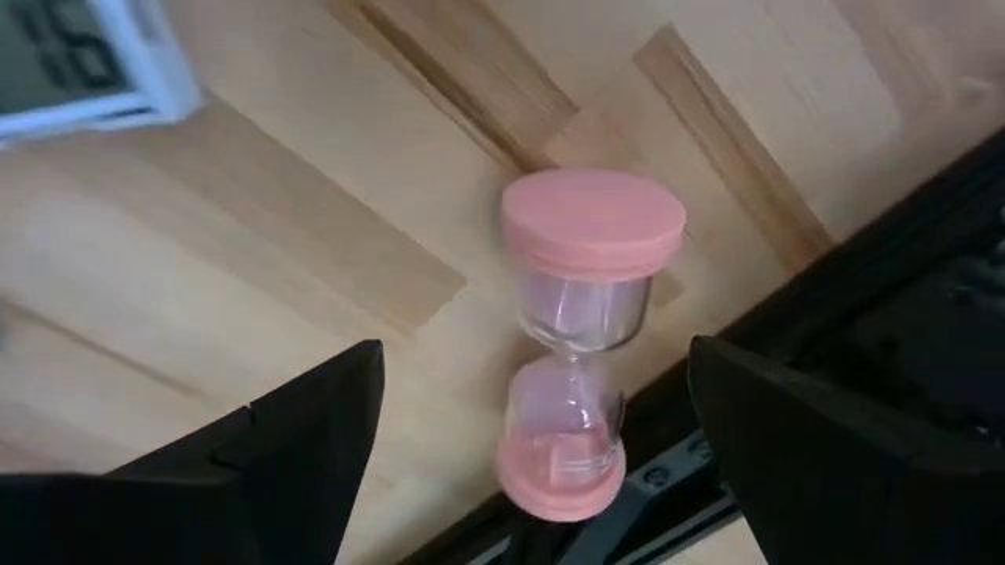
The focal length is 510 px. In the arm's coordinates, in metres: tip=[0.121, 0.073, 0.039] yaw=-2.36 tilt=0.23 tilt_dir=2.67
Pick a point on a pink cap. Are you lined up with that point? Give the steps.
Pink cap: pixel (591, 218)
Spot straight below the gripper: (536, 308)
Error right in the picture ≈ 0.011 m
Error up in the picture ≈ 0.023 m
Picture right, in the arm's axes = (cos(yaw), sin(yaw)) = (cos(-2.36), sin(-2.36)) = (-0.710, -0.704)
Picture up, in the arm's axes = (-sin(yaw), cos(yaw)) = (0.704, -0.710)
Move = error right × picture right + error up × picture up = 0.011 × (-0.710, -0.704) + 0.023 × (0.704, -0.710) = (0.008, -0.024) m
New position = tip + move = (0.121, 0.073) + (0.008, -0.024) = (0.129, 0.049) m
Distance to move = √(0.008² + (-0.024)²) = 0.025 m
Lined up (within 0.02 m)? 0.025 ≥ 0.02, so no
